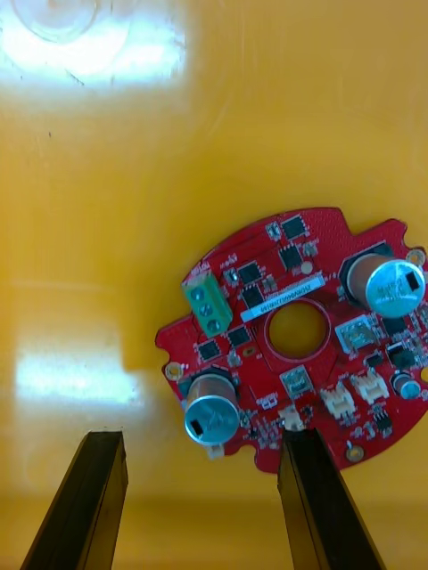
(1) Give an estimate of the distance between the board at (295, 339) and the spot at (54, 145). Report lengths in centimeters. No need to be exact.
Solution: 10 cm
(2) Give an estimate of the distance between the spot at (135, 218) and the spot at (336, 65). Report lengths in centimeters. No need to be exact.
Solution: 7 cm
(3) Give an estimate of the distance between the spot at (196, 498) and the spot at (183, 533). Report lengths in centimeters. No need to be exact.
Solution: 2 cm
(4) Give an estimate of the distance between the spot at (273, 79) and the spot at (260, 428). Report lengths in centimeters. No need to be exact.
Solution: 11 cm
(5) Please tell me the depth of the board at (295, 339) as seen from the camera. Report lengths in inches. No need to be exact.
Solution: 5 in
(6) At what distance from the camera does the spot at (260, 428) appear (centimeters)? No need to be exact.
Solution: 12 cm
